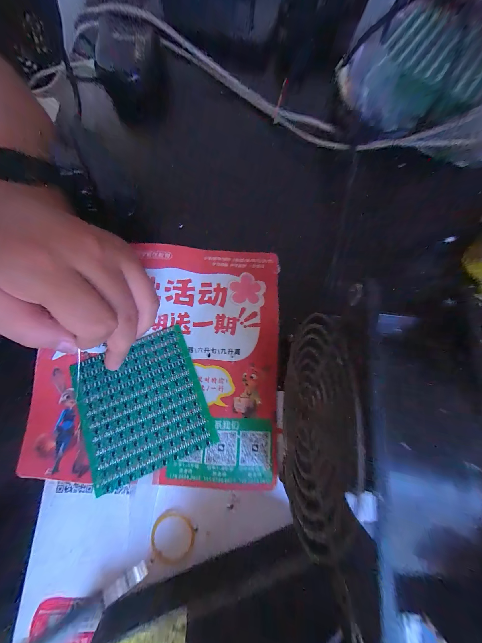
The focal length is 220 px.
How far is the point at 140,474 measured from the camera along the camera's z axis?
160 mm

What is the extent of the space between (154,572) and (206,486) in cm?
6.6

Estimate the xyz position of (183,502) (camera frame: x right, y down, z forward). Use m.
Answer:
(-0.043, 0.137, 0.163)

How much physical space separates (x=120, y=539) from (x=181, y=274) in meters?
0.212

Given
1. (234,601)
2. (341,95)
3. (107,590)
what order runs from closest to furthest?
1. (234,601)
2. (107,590)
3. (341,95)

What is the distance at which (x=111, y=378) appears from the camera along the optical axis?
0.177 m

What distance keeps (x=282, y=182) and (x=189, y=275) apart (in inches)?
7.86

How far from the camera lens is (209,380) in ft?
0.591

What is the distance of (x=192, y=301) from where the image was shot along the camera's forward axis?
19.6 centimetres

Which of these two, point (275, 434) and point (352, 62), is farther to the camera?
point (352, 62)

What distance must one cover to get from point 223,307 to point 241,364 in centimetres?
5.2

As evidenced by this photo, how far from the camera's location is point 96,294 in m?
0.127

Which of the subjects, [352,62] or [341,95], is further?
[341,95]

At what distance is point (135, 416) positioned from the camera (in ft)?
0.559

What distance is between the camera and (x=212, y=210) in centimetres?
37.3

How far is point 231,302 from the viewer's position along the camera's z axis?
195 mm

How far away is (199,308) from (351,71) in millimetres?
286

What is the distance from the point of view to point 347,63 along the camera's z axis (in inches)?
8.09

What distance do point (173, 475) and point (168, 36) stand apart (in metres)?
0.429

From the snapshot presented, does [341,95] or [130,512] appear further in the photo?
[341,95]

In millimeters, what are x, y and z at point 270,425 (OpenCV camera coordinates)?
(24, 85, 175)

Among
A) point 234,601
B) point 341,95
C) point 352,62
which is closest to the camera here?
point 234,601

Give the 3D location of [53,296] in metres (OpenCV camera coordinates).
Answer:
(-0.101, -0.013, 0.116)
